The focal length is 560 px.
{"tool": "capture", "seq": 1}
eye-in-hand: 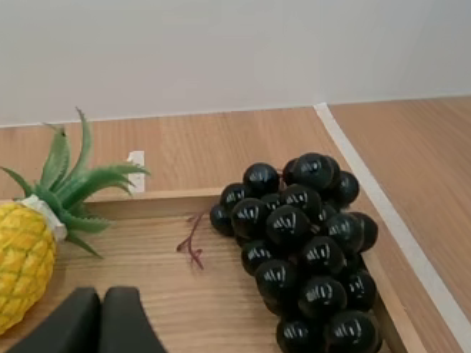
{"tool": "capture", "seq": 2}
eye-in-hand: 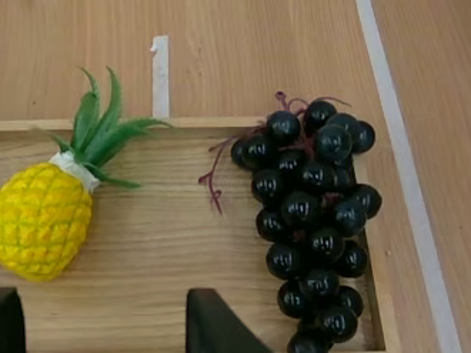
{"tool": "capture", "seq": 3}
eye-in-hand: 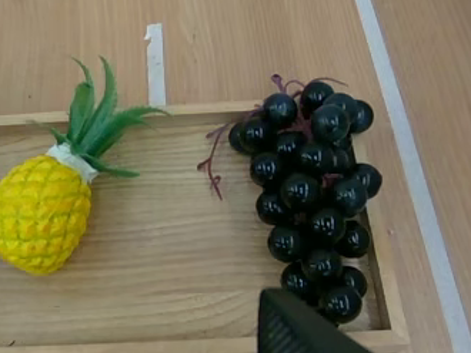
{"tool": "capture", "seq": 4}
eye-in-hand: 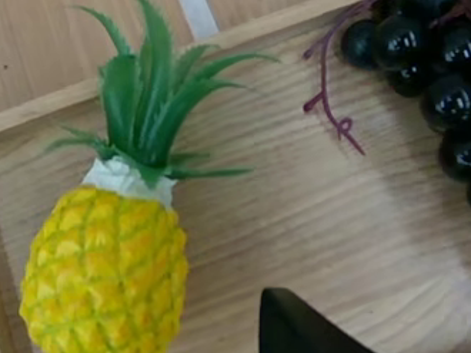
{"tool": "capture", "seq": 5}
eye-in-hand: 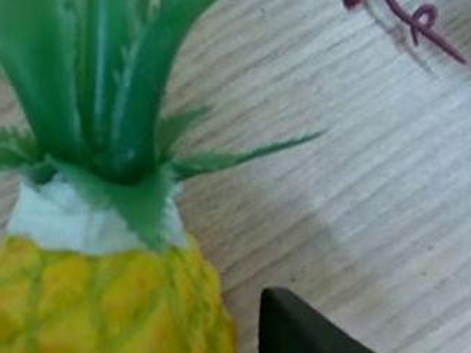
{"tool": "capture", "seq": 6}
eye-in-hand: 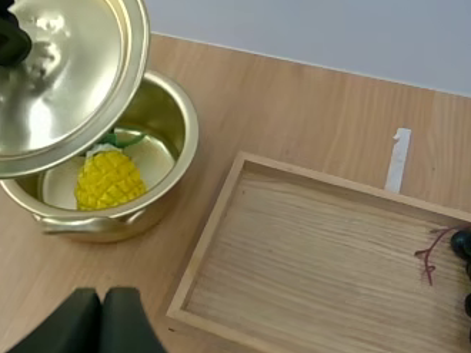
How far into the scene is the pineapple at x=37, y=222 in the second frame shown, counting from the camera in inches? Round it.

about 11 inches

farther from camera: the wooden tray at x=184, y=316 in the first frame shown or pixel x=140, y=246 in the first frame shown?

pixel x=140, y=246 in the first frame shown

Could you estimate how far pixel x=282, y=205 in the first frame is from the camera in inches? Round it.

about 11 inches

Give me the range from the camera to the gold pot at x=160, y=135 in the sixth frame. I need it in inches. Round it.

about 20 inches

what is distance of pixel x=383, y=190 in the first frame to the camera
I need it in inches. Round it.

about 16 inches

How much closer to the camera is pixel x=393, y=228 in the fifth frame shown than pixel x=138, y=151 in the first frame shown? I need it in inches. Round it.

12 inches

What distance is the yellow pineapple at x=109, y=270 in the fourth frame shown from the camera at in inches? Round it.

about 7 inches

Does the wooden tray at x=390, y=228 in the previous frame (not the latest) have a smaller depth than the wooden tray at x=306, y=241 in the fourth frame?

yes

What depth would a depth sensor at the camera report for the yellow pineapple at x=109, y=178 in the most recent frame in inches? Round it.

about 17 inches

